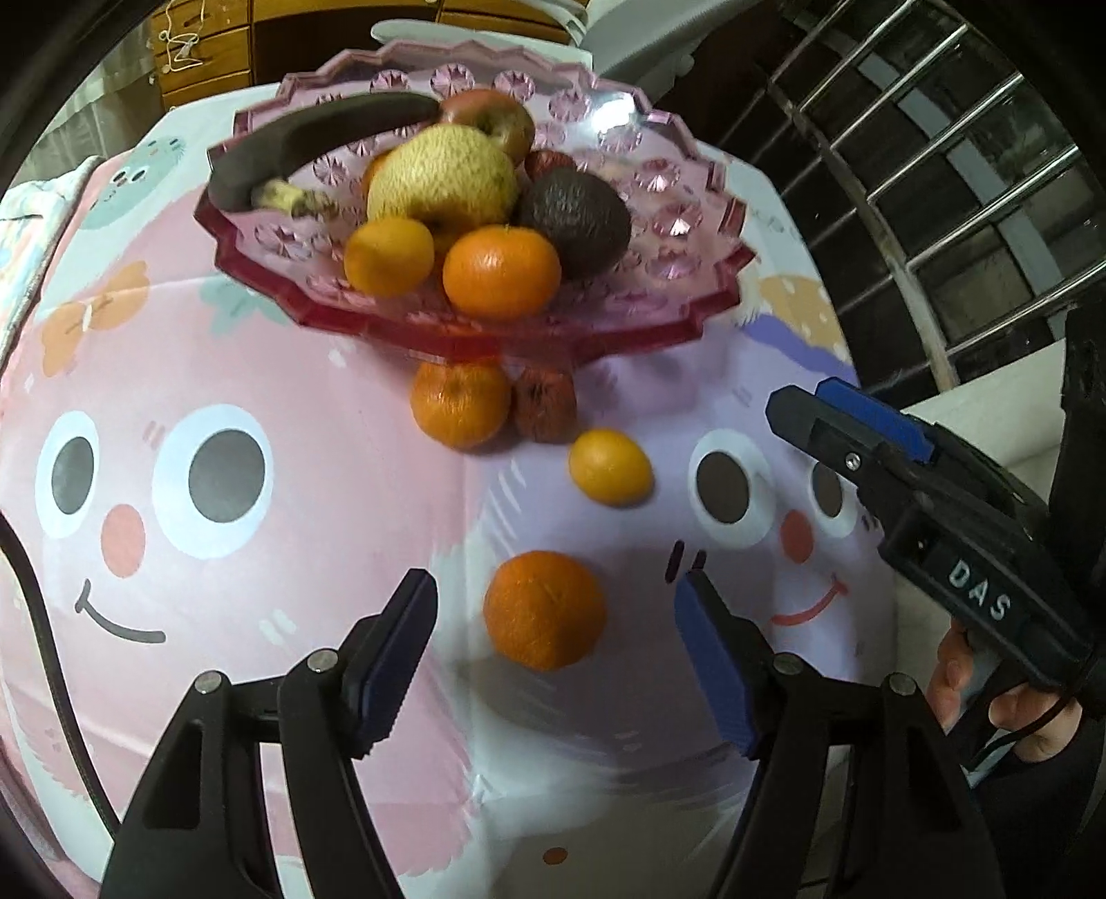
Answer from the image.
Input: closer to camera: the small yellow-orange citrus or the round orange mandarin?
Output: round orange mandarin
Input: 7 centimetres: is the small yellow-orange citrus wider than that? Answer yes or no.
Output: no
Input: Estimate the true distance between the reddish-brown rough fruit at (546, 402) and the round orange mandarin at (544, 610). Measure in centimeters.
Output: 8.0
